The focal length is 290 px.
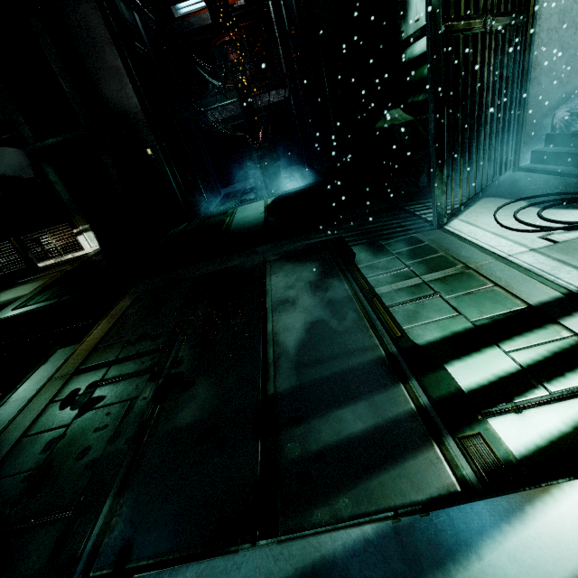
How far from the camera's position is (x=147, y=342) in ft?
7.73

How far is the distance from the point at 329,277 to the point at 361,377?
1149mm

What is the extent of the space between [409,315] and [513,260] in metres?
0.91

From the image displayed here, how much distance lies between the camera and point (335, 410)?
133 cm

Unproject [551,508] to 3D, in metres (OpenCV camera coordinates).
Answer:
(0.78, 0.65, 0.86)

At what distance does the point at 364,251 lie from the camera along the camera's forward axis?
2.77 metres

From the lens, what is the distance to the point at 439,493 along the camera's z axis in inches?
37.7

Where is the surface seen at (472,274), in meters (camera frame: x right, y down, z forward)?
(1.26, -0.10, 1.99)

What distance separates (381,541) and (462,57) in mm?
3191

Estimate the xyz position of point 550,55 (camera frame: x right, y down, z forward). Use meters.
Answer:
(2.79, -2.49, 3.09)

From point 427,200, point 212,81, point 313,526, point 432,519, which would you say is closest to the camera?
point 432,519

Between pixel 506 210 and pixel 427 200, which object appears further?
pixel 427 200

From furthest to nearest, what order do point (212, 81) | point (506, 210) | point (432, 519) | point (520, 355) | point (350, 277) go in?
1. point (212, 81)
2. point (506, 210)
3. point (350, 277)
4. point (520, 355)
5. point (432, 519)

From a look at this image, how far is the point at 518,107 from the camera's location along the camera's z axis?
329 cm

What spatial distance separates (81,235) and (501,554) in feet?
27.9

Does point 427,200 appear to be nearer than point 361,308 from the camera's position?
No

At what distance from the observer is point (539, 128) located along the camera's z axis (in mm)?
3412

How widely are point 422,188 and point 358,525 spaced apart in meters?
4.15

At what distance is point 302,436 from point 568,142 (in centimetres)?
427

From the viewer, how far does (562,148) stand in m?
3.25

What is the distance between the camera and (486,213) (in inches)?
109

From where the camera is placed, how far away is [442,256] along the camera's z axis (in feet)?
7.55

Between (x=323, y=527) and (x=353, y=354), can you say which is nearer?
(x=323, y=527)
